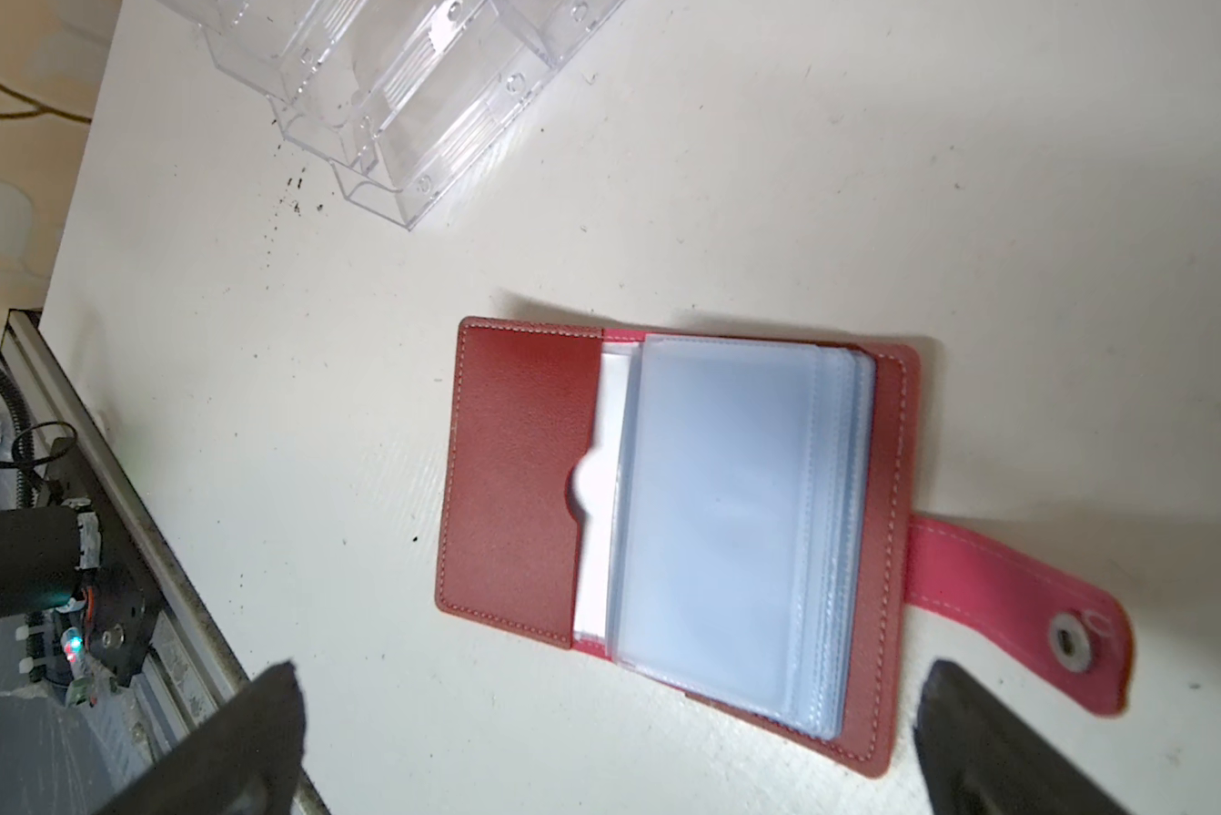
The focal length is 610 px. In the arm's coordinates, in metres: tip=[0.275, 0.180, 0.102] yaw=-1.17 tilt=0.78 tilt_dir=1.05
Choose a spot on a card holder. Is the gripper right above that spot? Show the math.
Card holder: pixel (517, 483)
Going straight down, the gripper lands at: (769, 592)
Offset right in the picture ≈ -0.085 m
Offset up in the picture ≈ 0.025 m
Picture right, in the arm's axes = (cos(yaw), sin(yaw)) = (cos(-1.17), sin(-1.17)) = (0.390, -0.921)
Picture up, in the arm's axes = (-sin(yaw), cos(yaw)) = (0.921, 0.390)
Move = offset right * picture right + offset up * picture up = -0.085 * (0.390, -0.921) + 0.025 * (0.921, 0.390) = (-0.010, 0.088) m
Goal = tip + move = (0.275, 0.180) + (-0.010, 0.088) = (0.265, 0.268) m
Length of the move = sqrt((-0.010)^2 + 0.088^2) = 0.089 m
Lined up (within 0.02 m)? 0.089 >= 0.02, so no
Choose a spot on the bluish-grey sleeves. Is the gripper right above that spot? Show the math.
Bluish-grey sleeves: pixel (735, 520)
Going straight down, the gripper lands at: (769, 592)
Offset right in the picture ≈ -0.009 m
Offset up in the picture ≈ 0.018 m
Picture right, in the arm's axes = (cos(yaw), sin(yaw)) = (cos(-1.17), sin(-1.17)) = (0.390, -0.921)
Picture up, in the arm's axes = (-sin(yaw), cos(yaw)) = (0.921, 0.390)
Move = offset right * picture right + offset up * picture up = -0.009 * (0.390, -0.921) + 0.018 * (0.921, 0.390) = (0.013, 0.015) m
Goal = tip + move = (0.275, 0.180) + (0.013, 0.015) = (0.288, 0.195) m
Length of the move = sqrt(0.013^2 + 0.015^2) = 0.01985 m
Lined up (within 0.02 m)? 0.01985 < 0.02, so yes
